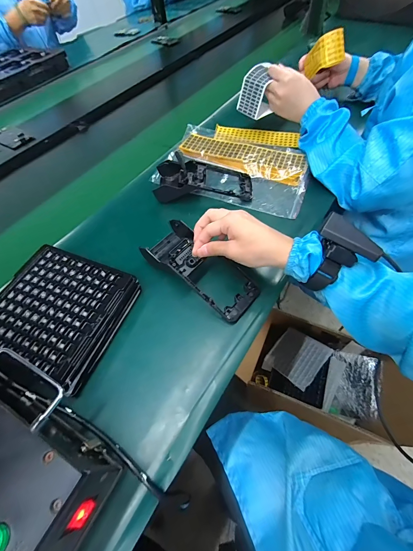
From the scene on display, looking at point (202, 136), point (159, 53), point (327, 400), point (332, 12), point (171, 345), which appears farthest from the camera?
point (159, 53)

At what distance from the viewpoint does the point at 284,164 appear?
20.62 inches

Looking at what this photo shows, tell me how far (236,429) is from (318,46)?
2.698 ft

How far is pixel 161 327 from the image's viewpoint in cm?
37.6

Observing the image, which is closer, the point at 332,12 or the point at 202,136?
the point at 202,136

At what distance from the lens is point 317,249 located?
1.015ft

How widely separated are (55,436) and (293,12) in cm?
158.3

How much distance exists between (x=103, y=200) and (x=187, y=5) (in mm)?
1383

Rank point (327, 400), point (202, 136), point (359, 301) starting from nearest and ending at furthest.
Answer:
point (359, 301)
point (202, 136)
point (327, 400)

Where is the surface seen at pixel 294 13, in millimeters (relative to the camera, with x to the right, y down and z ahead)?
(363, -1080, 1099)

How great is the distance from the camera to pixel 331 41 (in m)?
0.56

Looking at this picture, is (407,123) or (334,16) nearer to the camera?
(407,123)

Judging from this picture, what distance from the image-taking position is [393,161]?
404 millimetres

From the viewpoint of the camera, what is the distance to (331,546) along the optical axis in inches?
12.70

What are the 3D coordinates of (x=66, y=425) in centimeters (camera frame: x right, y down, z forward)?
(-15.3, 16.4, 29.0)

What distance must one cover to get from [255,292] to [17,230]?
531 mm

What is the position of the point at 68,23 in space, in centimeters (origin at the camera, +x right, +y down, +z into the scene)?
(-64.5, -117.3, 124.1)

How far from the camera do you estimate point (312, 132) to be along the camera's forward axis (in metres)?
0.52

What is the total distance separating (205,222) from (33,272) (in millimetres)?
255

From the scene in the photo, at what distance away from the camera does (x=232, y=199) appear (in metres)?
0.49

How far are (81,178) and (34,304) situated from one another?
432 millimetres

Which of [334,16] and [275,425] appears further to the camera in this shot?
[334,16]

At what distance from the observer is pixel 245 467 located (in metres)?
0.45
